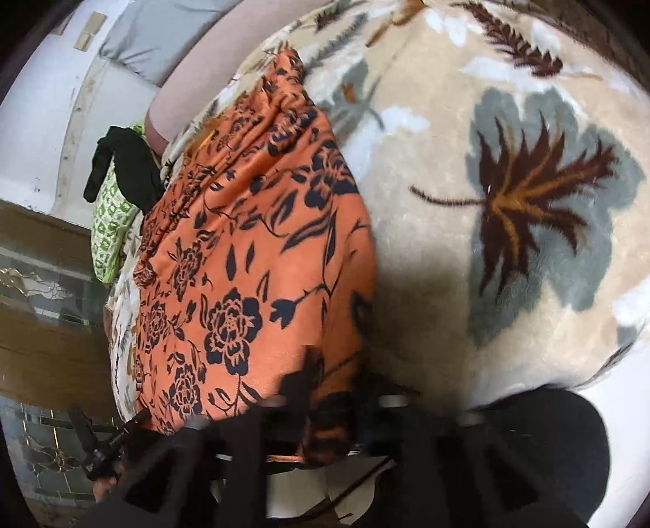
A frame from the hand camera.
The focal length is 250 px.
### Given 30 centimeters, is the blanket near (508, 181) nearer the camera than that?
yes

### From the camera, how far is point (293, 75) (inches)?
10.4 inches

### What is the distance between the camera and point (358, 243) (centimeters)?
14.0 centimeters

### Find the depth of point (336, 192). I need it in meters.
0.164 meters

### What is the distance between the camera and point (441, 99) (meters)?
0.137 meters

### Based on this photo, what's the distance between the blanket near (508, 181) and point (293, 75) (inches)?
11.7 inches

